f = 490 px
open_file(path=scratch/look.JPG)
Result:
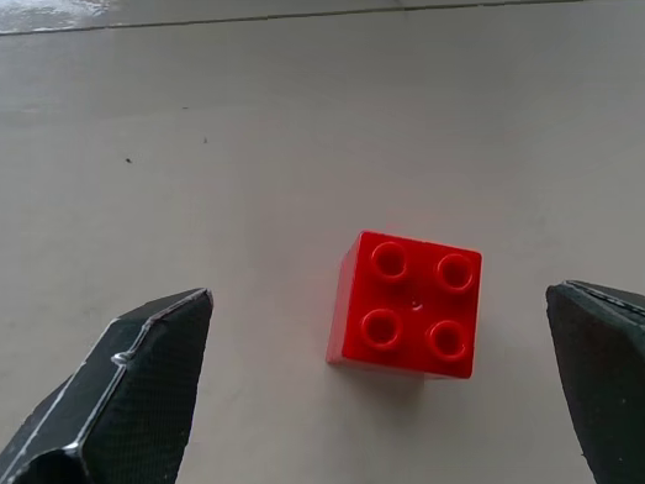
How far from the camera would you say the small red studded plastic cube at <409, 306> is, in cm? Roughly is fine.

Roughly 11 centimetres.

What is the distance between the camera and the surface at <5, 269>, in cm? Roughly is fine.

Roughly 13 centimetres.

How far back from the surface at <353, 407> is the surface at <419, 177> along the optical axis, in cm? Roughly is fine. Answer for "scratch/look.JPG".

Roughly 2 centimetres.

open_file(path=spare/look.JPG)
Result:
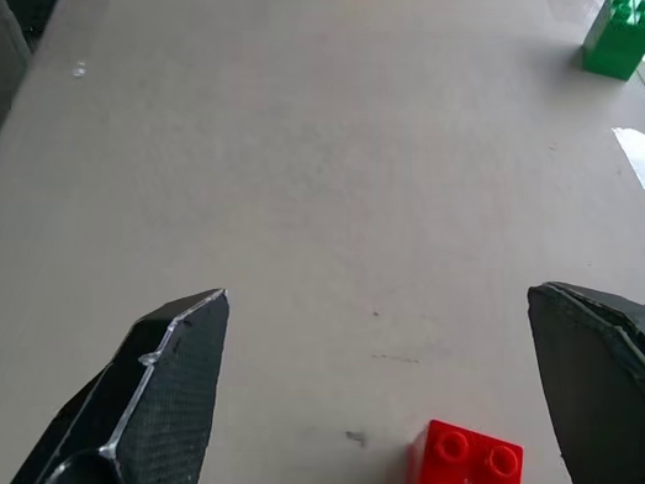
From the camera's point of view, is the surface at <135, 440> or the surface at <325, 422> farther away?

The surface at <325, 422>.

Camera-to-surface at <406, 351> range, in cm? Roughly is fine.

Roughly 20 centimetres.

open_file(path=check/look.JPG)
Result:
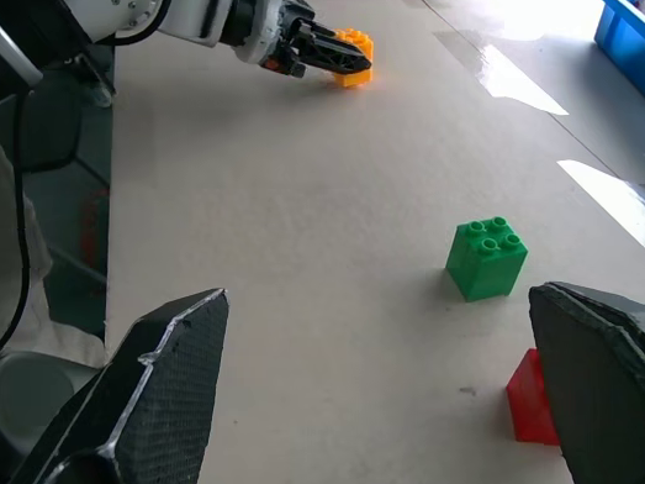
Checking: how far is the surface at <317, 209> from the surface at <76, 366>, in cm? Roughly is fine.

Roughly 24 centimetres.

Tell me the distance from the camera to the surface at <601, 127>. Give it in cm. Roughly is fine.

Roughly 43 centimetres.

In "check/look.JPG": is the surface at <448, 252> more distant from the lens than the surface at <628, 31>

No.

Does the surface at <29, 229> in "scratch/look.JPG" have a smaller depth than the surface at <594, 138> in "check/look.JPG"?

Yes.

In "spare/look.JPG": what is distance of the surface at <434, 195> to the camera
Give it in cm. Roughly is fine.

Roughly 25 centimetres.

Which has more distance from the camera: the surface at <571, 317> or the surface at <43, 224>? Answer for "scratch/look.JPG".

The surface at <43, 224>.

